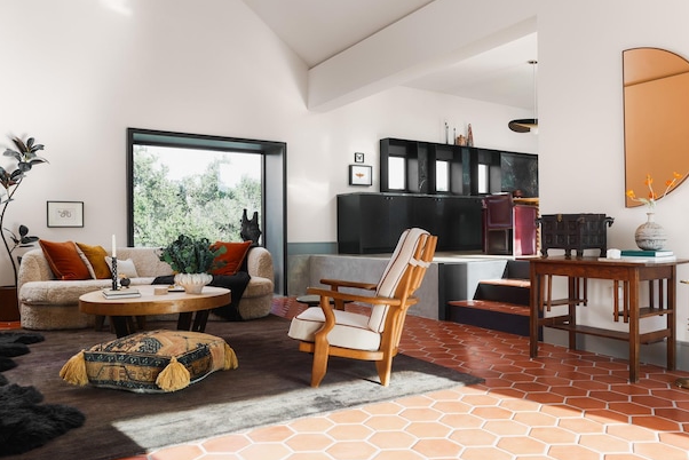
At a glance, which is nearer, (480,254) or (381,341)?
(381,341)

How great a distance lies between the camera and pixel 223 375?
3.75 meters

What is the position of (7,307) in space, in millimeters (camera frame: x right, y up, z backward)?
(-3961, -908, -6349)

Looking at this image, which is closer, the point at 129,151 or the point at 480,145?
the point at 129,151

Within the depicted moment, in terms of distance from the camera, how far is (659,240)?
12.2 ft

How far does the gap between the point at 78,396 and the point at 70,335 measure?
7.51ft

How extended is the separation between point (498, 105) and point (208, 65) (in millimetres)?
6098

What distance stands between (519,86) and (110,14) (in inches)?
271

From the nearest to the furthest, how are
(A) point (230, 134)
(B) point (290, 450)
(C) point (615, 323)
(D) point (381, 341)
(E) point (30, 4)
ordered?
1. (B) point (290, 450)
2. (D) point (381, 341)
3. (C) point (615, 323)
4. (E) point (30, 4)
5. (A) point (230, 134)

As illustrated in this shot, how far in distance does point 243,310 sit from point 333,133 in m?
3.90

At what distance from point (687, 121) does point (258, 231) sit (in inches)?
224

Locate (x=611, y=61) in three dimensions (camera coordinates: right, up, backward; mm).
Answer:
(2144, 1355, -4263)

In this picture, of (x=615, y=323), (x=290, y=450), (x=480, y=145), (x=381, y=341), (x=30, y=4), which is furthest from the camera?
(x=480, y=145)

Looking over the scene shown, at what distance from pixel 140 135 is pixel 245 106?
1.59 m

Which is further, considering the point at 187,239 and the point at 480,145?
the point at 480,145

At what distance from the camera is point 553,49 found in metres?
4.67

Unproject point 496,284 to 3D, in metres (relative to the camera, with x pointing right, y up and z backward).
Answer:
(1.77, -0.63, -6.22)

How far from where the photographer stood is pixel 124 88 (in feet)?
23.6

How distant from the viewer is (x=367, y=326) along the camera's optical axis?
3521 mm

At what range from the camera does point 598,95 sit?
436 centimetres

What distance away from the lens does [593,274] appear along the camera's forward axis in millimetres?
3842

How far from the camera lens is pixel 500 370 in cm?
394

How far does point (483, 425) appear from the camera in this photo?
2.82m
